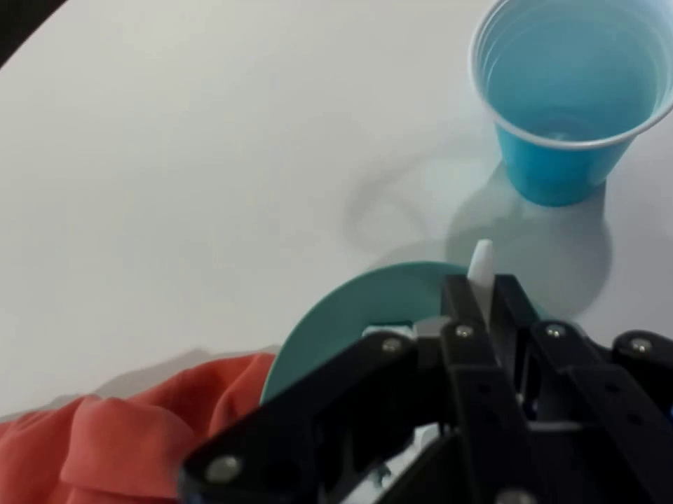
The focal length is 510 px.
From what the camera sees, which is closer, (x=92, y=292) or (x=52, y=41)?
(x=92, y=292)

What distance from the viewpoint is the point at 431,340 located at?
131 millimetres

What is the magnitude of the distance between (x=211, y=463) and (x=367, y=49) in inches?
14.92

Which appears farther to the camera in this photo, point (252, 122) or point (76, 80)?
point (76, 80)

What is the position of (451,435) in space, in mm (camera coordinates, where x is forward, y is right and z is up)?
(92, 21, -33)

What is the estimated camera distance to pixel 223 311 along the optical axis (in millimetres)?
380

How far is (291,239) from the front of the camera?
38.0 cm

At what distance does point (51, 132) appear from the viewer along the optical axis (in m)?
0.487

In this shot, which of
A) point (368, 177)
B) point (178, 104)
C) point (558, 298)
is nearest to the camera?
point (558, 298)

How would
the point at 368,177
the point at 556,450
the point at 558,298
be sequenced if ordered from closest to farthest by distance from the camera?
the point at 556,450, the point at 558,298, the point at 368,177

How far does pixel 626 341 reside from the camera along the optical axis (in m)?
0.116

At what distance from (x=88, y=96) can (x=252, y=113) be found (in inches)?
6.64

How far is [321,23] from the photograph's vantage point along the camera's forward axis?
0.430 metres

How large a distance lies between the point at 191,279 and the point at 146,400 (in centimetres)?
9.9

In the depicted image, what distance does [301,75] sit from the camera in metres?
0.420

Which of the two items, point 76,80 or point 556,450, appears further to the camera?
point 76,80

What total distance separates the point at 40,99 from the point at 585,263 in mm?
493

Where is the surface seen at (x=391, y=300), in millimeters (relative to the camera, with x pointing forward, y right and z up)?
(287, 31, -27)

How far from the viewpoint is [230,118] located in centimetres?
42.9

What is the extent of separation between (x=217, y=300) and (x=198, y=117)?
0.159 metres

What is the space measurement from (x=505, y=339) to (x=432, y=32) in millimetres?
317

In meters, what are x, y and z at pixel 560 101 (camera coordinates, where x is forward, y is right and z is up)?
(0.304, 0.137, 0.092)

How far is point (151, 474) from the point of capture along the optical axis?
270 millimetres
